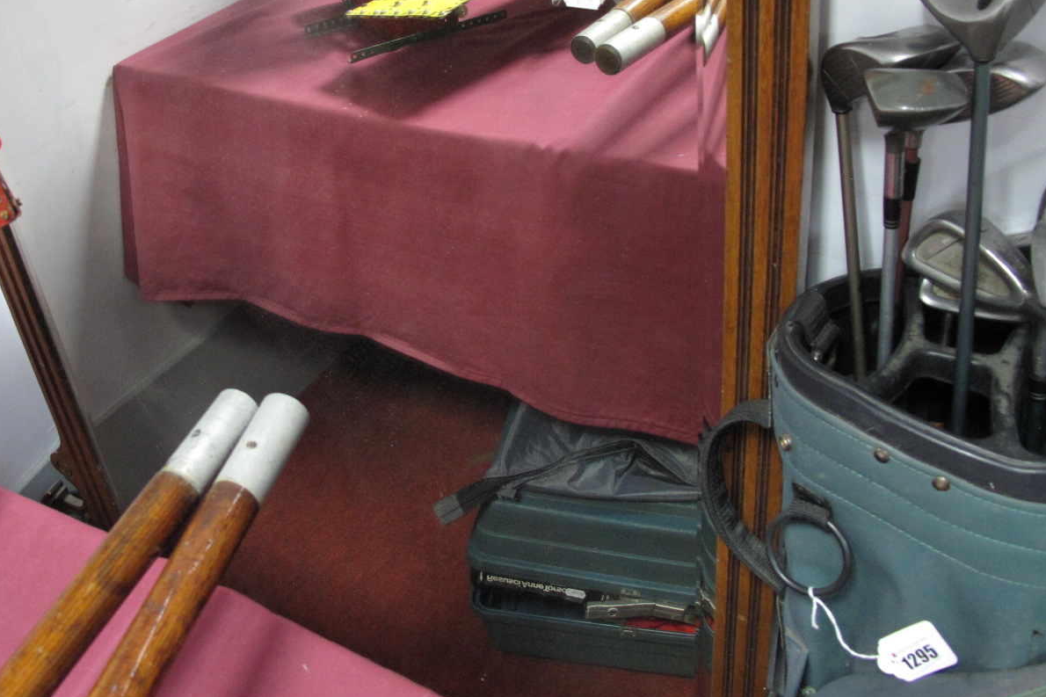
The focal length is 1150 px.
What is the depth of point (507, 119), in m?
1.064
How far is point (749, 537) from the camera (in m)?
1.020
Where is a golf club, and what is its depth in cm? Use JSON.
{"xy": [986, 15], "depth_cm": 71.6}
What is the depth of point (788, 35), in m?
0.807
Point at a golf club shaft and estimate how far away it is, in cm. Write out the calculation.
Position in the image: (969, 247)
Edges: (958, 435), (984, 61)
Size in pixels = √((984 − 958)² + (435 − 61)²) = 375 px
Real size ≈ 25.0 cm
Depth = focal length × real size ÷ size in pixels = 1150 × 25.0 ÷ 375 = 76.7 cm
